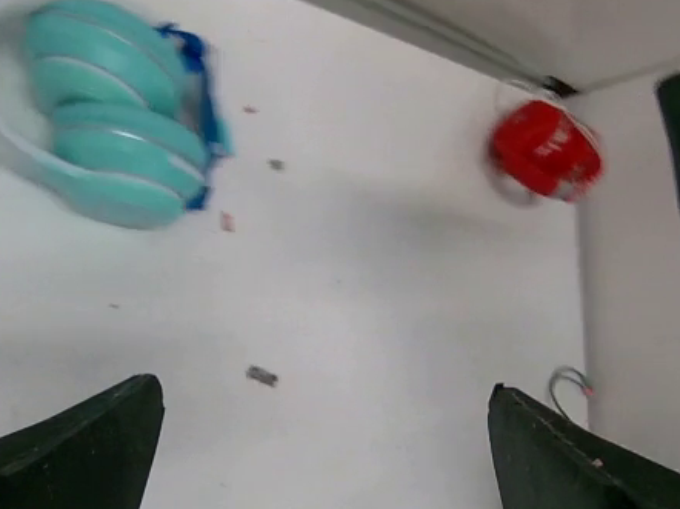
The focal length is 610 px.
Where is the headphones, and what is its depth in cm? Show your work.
Location: (111, 82)
Endpoints: (45, 185), (123, 8)
Size in the image = √((123 − 45)² + (185 − 8)²) = 193 px
Physical size ≈ 10.5 cm
Depth = focal length × physical size ÷ size in the image = 610 × 10.5 ÷ 193 = 33.2 cm
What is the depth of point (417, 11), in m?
0.62
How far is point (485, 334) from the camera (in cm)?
67.7
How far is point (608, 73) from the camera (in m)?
0.80
